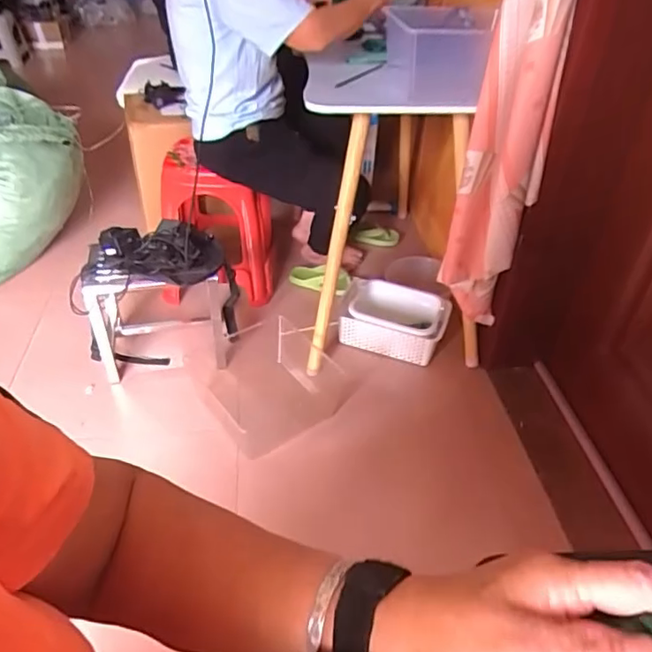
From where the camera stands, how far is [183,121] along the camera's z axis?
1712mm

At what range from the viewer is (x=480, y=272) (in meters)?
1.337

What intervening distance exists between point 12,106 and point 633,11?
1714mm

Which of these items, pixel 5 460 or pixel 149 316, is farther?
pixel 149 316

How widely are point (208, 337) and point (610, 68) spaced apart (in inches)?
44.94

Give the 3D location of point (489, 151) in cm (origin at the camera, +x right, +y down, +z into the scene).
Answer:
(37.1, -39.5, 125.4)

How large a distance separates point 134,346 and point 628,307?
125.5 centimetres

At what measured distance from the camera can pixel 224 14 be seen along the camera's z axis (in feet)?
3.921

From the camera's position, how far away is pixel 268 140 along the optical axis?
1.440 m

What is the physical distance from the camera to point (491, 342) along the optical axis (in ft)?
5.040

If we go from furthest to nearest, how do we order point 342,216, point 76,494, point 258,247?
point 258,247
point 342,216
point 76,494

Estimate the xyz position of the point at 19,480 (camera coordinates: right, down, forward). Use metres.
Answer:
(-0.137, 0.069, 0.248)

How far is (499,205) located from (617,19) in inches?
15.47

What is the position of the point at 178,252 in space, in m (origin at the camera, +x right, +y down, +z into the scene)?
(-0.358, -0.179, 1.341)

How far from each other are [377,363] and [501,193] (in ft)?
2.057

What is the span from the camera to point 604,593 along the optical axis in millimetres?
233

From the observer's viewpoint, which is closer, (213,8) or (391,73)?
(213,8)

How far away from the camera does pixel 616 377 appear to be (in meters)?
1.277

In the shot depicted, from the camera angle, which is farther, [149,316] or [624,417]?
[149,316]

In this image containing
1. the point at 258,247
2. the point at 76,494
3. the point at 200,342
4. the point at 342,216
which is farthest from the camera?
the point at 258,247

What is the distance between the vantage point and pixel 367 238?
2106 millimetres

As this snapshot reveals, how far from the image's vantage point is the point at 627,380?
1.246m

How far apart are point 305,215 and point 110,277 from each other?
0.781 m
